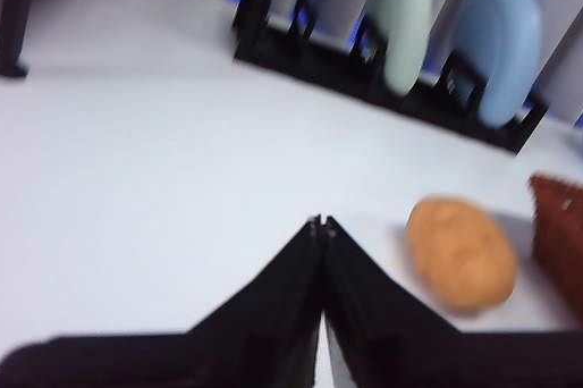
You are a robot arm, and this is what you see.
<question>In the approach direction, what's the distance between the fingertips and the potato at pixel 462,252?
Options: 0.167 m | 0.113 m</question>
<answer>0.167 m</answer>
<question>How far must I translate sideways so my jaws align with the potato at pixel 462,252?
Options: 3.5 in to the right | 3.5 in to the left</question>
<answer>3.5 in to the right</answer>
